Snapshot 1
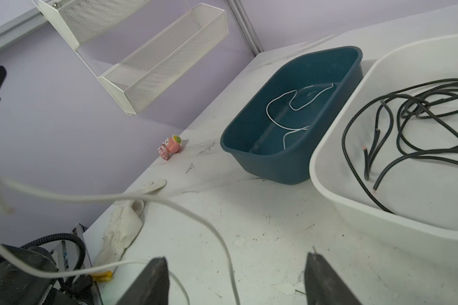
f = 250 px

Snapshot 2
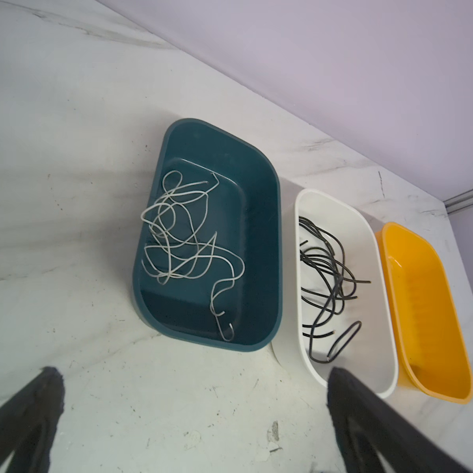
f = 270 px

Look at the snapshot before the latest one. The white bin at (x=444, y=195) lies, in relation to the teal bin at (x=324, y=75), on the right side of it in the image.
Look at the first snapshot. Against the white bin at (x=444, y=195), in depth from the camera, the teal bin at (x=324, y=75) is farther.
